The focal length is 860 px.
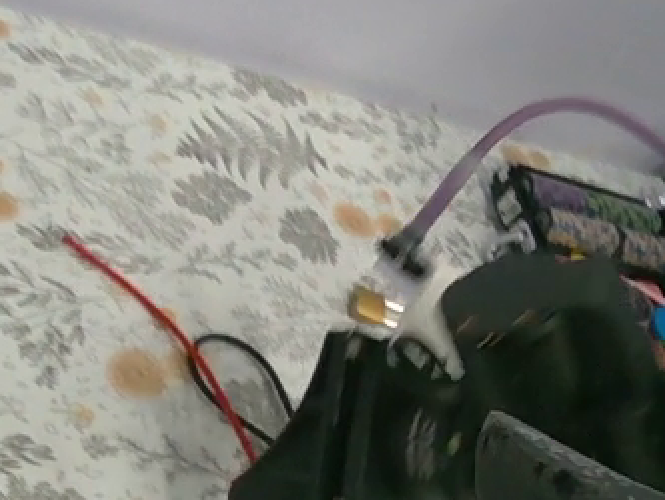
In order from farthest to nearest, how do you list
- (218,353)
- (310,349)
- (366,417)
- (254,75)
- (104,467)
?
(254,75) → (310,349) → (218,353) → (104,467) → (366,417)

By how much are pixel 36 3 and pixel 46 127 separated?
0.15 meters

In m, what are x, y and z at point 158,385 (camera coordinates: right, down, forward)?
(-0.117, 0.090, 0.563)

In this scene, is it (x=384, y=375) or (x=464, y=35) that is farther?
(x=464, y=35)

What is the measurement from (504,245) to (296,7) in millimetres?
298

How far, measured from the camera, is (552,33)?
0.93m

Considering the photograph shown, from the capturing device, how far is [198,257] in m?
0.66

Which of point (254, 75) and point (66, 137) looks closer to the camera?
point (66, 137)

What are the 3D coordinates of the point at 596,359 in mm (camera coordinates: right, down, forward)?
(96, 41, 330)

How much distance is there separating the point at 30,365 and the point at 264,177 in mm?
302

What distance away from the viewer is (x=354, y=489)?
0.41m

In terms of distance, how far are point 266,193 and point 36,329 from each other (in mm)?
264

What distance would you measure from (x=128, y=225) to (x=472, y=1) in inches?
16.83

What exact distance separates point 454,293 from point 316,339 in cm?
32.0

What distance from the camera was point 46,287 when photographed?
1.862 ft

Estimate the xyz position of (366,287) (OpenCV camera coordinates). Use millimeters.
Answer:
(25, 31, 719)

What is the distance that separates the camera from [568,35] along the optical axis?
0.94 meters

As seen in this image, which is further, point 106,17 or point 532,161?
point 532,161

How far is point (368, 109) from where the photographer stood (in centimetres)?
91.5

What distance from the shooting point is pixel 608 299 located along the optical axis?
1.052ft

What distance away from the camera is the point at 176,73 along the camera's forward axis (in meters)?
0.80

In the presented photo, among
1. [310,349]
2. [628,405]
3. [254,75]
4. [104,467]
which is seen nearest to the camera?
[628,405]

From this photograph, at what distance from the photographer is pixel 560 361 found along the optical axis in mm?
331
